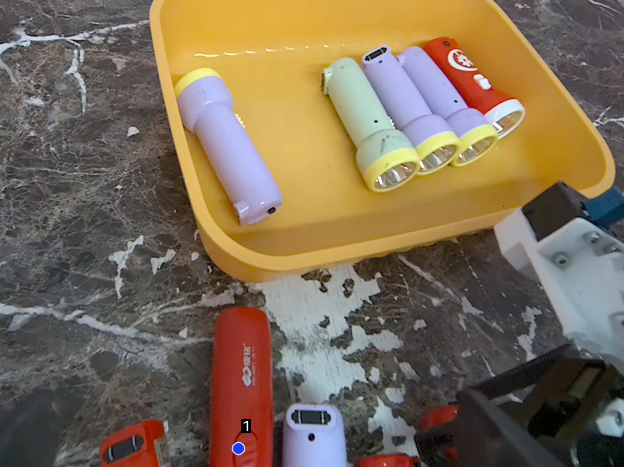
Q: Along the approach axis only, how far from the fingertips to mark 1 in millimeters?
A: 69 millimetres.
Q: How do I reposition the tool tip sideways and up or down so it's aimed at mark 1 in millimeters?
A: 8 millimetres left, 127 millimetres down.
